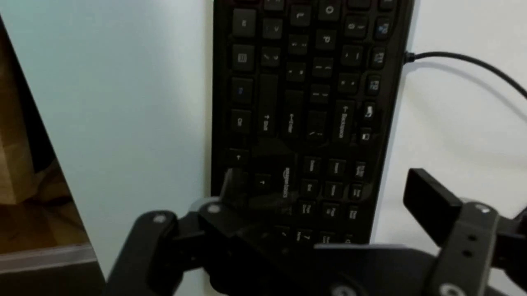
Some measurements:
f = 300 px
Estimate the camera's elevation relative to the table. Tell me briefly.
The lens's height over the table is 9.3 inches.
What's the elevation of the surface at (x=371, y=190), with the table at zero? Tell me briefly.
The surface at (x=371, y=190) is 0.6 inches above the table.
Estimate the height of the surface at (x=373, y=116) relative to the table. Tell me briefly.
Measured up from the table, the surface at (x=373, y=116) is at 0.6 inches.
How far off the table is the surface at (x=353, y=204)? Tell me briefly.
The surface at (x=353, y=204) is 0.6 inches above the table.
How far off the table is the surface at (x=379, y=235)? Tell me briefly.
Measured up from the table, the surface at (x=379, y=235) is at 0.0 inches.
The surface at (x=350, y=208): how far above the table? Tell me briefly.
The surface at (x=350, y=208) is 0.7 inches above the table.
